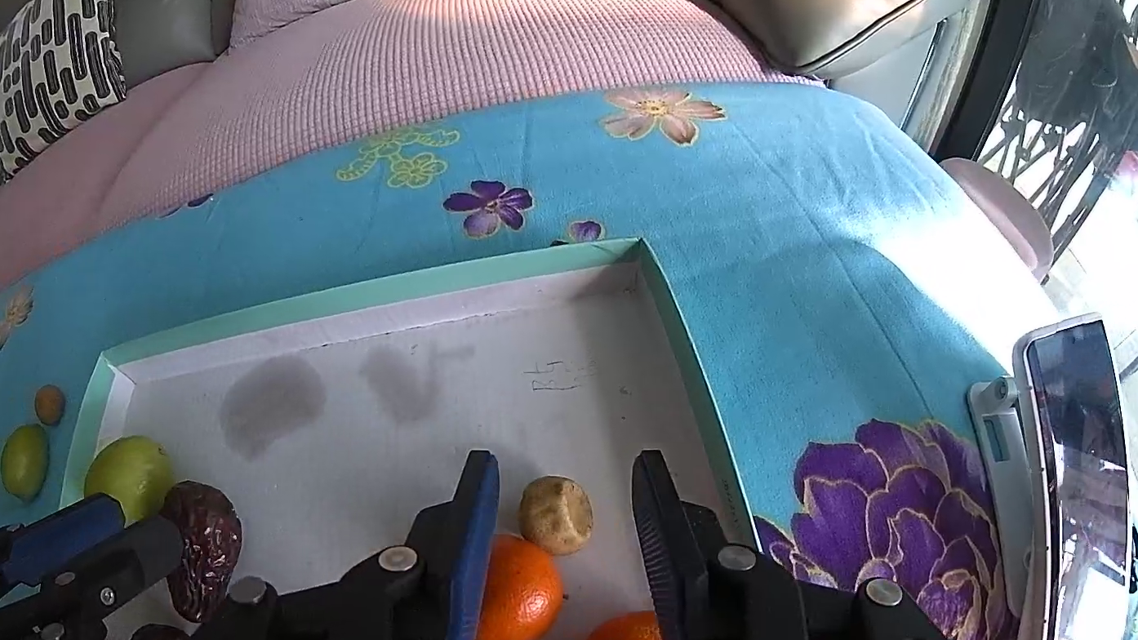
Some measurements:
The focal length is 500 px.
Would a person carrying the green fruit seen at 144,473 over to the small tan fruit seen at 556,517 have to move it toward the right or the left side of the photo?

right

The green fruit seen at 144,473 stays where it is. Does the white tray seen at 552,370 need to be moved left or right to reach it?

left

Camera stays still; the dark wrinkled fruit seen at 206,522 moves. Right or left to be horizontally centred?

right

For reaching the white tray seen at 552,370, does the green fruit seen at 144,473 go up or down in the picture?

up

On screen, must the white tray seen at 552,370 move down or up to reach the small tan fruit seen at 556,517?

down

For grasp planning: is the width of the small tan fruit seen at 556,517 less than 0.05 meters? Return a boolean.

true

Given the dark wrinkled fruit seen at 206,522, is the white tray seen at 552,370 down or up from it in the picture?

up

